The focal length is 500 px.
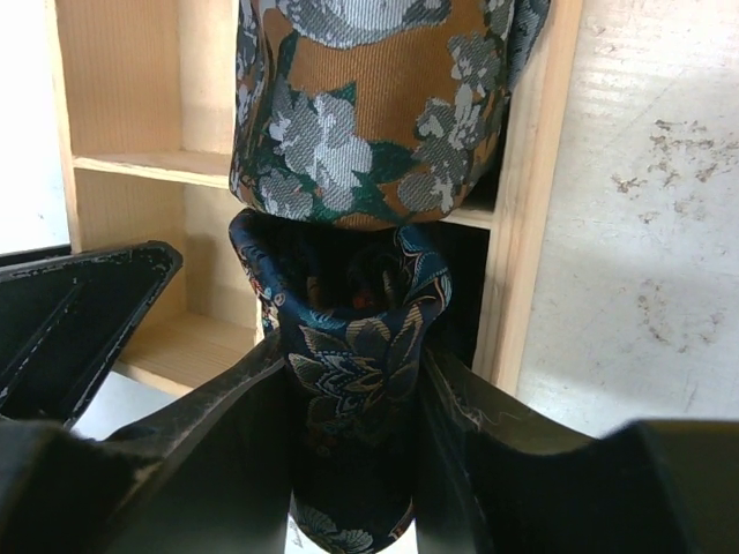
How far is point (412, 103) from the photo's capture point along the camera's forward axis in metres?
0.09

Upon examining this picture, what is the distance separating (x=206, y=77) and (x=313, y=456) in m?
0.16

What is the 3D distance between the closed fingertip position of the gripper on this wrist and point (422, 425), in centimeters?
4.6

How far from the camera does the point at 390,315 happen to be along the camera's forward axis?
9.2 cm

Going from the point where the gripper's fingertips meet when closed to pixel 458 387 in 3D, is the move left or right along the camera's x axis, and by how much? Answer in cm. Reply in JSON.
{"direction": "right", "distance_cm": 2.2}

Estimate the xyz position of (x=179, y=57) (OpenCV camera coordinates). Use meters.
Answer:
(-0.077, -0.089, 0.200)

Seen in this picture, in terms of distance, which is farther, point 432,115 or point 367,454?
point 367,454

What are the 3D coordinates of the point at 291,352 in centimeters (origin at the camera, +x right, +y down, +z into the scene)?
(-1.5, 1.5, 9.8)

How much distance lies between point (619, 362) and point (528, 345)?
0.03 m

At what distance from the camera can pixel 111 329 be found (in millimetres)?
182

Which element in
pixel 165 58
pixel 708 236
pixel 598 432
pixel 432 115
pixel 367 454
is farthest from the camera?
pixel 165 58

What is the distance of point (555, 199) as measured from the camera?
0.16m

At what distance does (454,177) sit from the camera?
94mm

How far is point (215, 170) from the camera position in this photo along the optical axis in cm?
16.5

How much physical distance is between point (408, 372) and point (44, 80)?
253 millimetres

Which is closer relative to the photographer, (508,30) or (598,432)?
(508,30)

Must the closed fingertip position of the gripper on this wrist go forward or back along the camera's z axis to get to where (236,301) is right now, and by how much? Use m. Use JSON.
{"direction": "forward", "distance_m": 0.069}

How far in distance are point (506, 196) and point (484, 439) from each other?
0.206 feet

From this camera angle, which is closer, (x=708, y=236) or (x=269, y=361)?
(x=269, y=361)

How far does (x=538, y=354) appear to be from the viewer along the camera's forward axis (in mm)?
173

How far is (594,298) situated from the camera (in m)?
0.16

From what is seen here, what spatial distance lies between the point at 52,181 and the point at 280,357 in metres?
0.22

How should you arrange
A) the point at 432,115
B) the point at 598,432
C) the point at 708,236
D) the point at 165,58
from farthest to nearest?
the point at 165,58 → the point at 598,432 → the point at 708,236 → the point at 432,115

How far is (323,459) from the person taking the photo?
0.356 ft

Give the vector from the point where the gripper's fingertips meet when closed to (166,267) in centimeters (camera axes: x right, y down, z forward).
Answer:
(-7.4, -2.2, 4.6)

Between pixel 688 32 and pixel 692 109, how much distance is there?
0.02 metres

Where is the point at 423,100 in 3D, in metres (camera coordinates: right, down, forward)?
(0.009, -0.030, 0.085)
